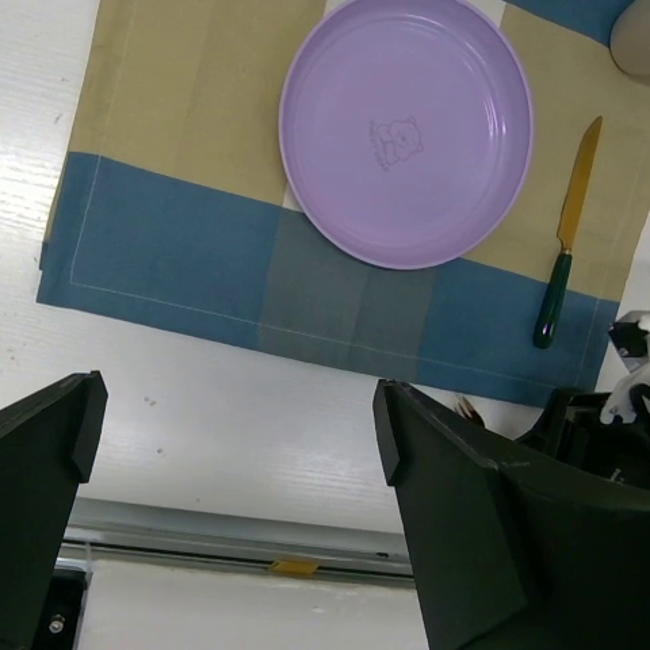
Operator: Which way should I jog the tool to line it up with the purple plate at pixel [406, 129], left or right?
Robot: Right
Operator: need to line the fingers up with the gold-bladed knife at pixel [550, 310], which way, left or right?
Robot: Right
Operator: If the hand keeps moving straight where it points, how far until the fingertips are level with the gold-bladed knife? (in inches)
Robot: 8.5 inches
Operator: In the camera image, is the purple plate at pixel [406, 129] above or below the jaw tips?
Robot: Above
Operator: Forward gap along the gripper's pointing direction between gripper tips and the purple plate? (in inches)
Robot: 11.7 inches
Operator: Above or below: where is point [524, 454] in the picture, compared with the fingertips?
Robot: Below
